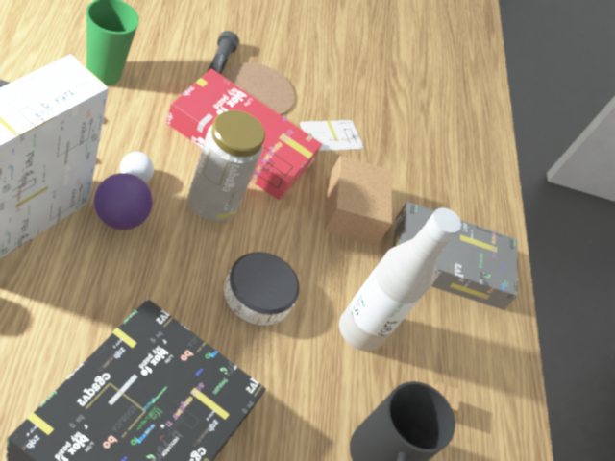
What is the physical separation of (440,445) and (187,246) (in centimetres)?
37.4

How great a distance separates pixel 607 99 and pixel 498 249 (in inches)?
77.39

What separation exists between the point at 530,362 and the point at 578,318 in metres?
1.200

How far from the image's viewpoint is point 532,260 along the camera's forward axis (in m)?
2.204

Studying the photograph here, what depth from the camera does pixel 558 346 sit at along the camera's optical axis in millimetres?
2053

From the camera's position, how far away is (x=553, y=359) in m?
2.022

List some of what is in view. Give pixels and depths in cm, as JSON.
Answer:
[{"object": "coaster", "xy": [263, 85], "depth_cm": 115.0}, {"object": "can", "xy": [261, 288], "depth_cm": 90.9}]

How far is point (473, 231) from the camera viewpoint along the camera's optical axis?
3.495ft

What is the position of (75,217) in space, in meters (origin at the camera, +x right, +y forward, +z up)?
(-0.272, 0.925, 0.015)

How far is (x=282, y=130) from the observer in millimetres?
1059

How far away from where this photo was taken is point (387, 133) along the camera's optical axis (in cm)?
118.3

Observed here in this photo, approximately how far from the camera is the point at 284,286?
920mm

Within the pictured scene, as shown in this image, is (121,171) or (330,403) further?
(121,171)

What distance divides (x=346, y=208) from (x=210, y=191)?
176 millimetres

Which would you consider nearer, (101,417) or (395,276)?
(101,417)

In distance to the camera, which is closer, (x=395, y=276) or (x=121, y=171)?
(x=395, y=276)

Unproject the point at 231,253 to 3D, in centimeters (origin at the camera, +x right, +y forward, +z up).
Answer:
(-9.4, 96.7, -2.8)

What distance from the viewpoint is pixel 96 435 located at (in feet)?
2.396
